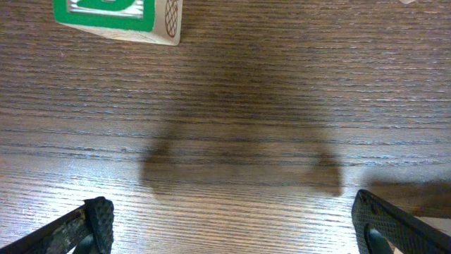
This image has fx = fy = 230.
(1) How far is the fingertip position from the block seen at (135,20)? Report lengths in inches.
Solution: 3.0
